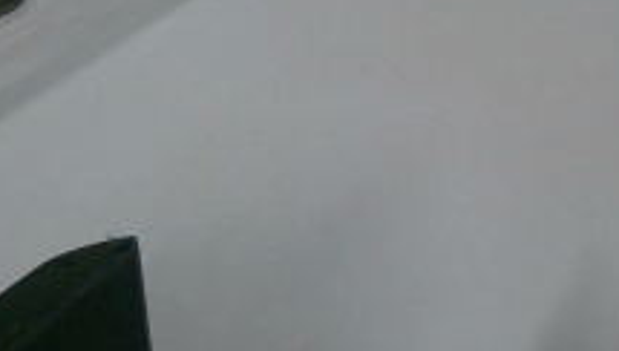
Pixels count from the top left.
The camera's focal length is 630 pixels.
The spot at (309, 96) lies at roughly 18 cm from the camera.
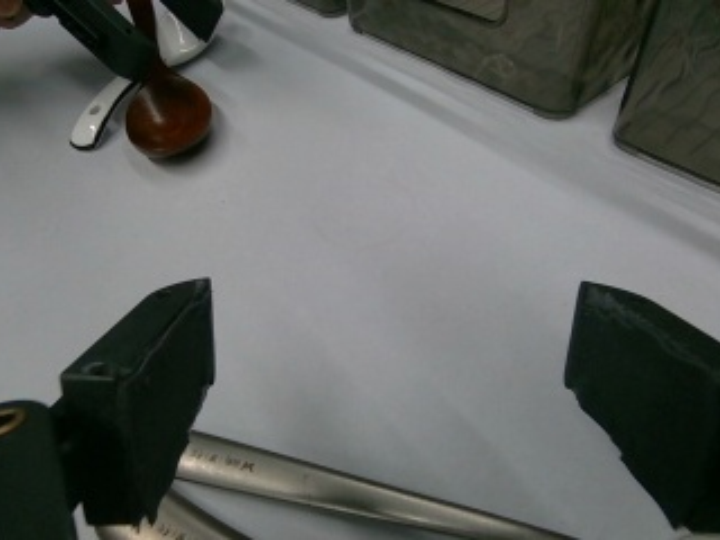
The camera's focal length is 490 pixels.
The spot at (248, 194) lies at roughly 20 cm from the camera.
